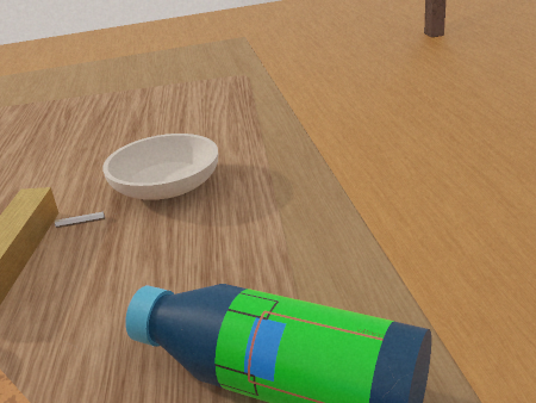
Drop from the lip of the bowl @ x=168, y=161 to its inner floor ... 20 mm
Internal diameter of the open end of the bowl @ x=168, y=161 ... 86 mm
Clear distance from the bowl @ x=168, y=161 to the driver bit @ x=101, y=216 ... 20 mm
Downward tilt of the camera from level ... 30 deg
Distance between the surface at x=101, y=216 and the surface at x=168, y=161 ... 90 mm
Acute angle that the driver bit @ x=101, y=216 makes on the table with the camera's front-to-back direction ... 81 deg
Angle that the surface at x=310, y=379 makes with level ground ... 64 deg
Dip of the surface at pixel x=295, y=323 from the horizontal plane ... 12 deg
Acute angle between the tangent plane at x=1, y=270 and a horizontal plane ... 89 deg
